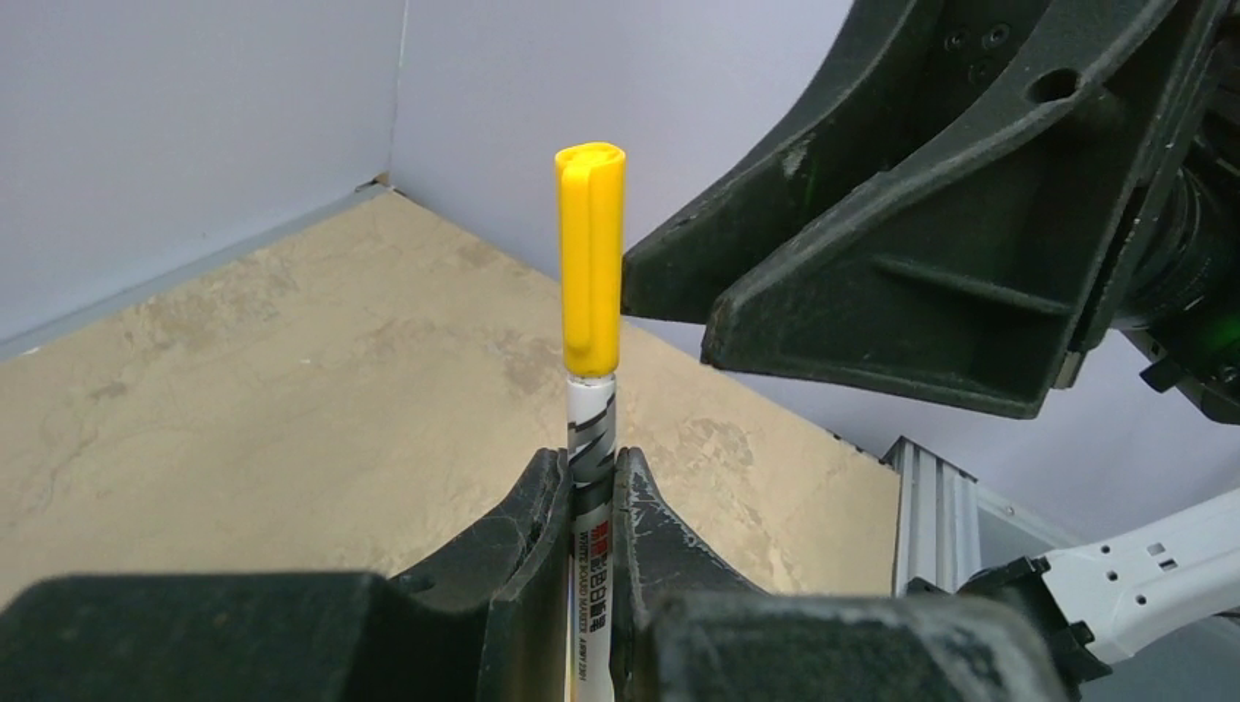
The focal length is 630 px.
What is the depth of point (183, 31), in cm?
49.6
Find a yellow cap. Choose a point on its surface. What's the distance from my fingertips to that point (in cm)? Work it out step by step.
Where the fingertips would meet: pixel (597, 459), depth: about 14.8 cm
Yellow cap: pixel (591, 161), depth: about 10.4 cm
Forward = object depth - fingertip depth = 10.4 - 14.8 = -4.4 cm
Right of the fingertips: about 0.1 cm
Down from the fingertips: about -5.6 cm
Straight-line distance = sqrt(forward^2 + right^2 + down^2) = sqrt((-4.4)^2 + 0.1^2 + (-5.6)^2) = 7.1 cm
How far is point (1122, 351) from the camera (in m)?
0.599
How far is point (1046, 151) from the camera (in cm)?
12.3
